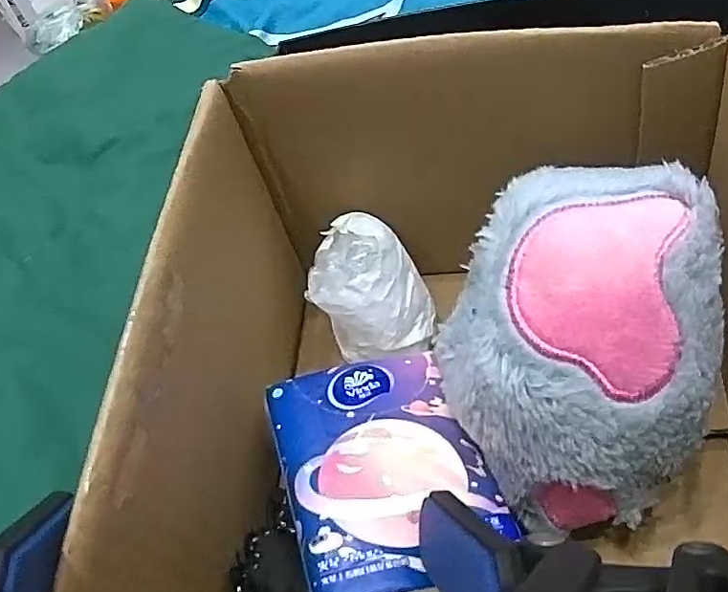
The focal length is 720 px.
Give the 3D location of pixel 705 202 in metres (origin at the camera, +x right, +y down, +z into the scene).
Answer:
(0.080, -0.022, 0.151)

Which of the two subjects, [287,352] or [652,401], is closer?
[652,401]

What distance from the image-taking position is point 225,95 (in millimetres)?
195

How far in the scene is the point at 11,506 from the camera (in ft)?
0.785

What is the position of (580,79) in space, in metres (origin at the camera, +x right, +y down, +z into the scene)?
(0.060, -0.059, 0.183)

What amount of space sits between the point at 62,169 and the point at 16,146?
0.182 ft

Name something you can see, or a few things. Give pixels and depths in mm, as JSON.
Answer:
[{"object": "grey plush toy", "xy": [588, 383], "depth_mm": 147}, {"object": "blue planet-print tissue pack", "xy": [368, 460], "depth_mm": 168}]

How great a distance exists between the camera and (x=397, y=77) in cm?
19.1

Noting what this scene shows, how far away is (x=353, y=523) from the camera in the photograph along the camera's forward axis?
0.509 feet

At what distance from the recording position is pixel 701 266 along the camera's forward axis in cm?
14.5

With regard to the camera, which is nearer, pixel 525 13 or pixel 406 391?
pixel 406 391

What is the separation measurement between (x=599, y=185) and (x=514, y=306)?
37 mm

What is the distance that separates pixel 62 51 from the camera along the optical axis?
451 mm

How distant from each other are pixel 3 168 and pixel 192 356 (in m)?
0.294

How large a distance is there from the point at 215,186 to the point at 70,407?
13.3 centimetres

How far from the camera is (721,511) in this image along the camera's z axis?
17.7 centimetres

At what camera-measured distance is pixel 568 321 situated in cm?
14.9

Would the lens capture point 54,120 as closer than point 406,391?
No
